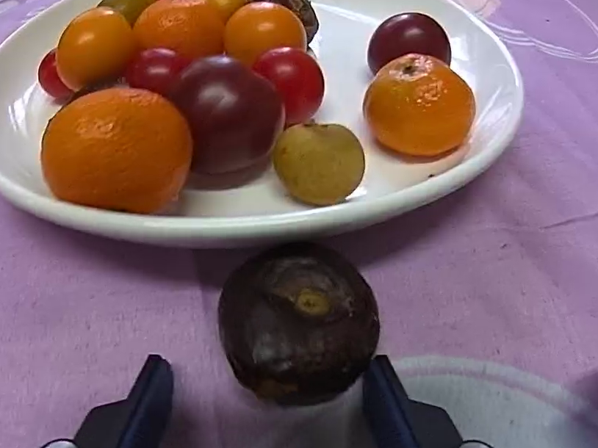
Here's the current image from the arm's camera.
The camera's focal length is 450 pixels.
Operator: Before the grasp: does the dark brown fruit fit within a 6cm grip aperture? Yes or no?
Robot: yes
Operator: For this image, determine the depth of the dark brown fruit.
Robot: I'd say 10.5cm.
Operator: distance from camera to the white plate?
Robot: It's roughly 11.1cm from the lens.
